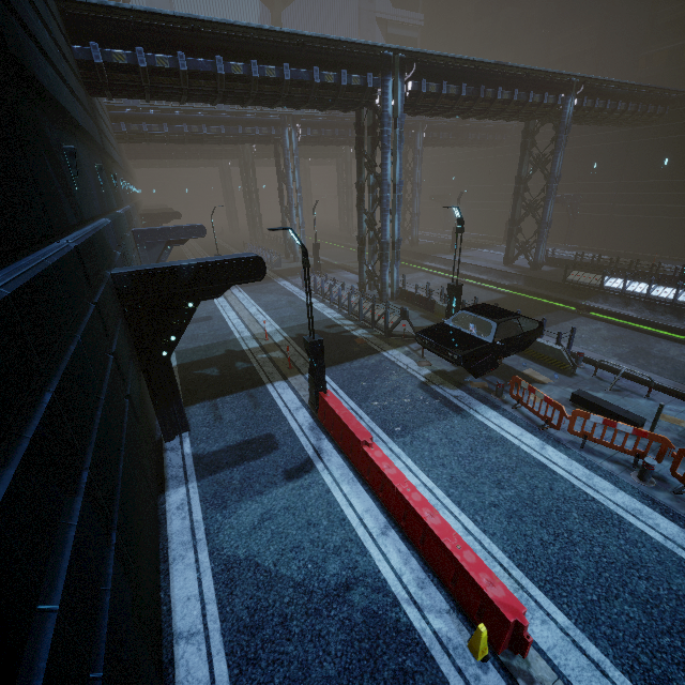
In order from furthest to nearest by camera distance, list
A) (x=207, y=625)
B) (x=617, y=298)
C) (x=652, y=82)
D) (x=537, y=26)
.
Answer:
(x=537, y=26), (x=652, y=82), (x=617, y=298), (x=207, y=625)

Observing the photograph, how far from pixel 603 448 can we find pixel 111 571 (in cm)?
1071

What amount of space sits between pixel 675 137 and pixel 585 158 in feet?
22.3

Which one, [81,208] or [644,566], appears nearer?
[644,566]

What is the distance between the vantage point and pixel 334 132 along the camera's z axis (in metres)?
30.3

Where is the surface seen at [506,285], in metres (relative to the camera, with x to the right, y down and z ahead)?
(11.83, -4.12, 24.67)

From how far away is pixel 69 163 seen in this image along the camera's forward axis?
7516 mm

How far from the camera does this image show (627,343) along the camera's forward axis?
17.0 meters

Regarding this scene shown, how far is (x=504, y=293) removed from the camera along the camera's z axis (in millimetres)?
24938

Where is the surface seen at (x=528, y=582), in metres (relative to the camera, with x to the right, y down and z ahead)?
(3.30, 4.27, 6.09)

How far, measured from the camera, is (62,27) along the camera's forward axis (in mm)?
10586

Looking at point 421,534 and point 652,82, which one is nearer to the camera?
point 421,534

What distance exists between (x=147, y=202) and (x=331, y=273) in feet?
218

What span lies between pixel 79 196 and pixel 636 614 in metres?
13.5

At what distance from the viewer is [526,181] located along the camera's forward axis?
85.4ft

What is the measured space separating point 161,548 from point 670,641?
350 inches

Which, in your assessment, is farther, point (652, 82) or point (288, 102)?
point (652, 82)

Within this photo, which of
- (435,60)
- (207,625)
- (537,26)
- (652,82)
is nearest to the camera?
(207,625)

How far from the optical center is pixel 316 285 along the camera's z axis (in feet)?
74.7

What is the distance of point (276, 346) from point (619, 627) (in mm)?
13336

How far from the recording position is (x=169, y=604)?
19.7 feet

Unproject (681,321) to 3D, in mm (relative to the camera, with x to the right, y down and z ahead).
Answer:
(17602, -1084, 17797)

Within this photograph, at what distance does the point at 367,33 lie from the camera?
51656mm
